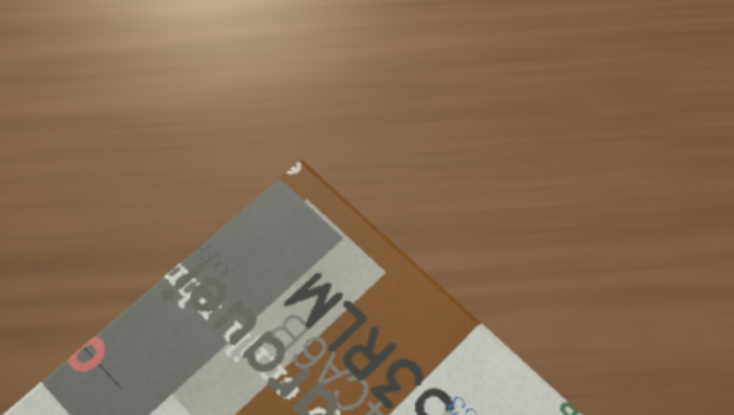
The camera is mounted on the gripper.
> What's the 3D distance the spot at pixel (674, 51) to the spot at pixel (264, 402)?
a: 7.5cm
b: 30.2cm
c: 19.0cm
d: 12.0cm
d
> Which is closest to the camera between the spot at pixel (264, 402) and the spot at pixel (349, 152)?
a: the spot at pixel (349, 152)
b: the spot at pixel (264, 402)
b
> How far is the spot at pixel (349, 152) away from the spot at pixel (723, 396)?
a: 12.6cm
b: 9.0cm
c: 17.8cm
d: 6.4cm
b
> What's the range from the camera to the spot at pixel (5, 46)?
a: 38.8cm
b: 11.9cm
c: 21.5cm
c
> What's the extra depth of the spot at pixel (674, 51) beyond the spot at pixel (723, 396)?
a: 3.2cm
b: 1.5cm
a
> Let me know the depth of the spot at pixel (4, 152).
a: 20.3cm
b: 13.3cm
a
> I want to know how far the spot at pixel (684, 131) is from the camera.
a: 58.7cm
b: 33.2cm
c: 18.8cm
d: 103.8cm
c
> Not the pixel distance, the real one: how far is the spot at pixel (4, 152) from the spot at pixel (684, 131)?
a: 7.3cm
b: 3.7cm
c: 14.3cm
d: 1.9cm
c
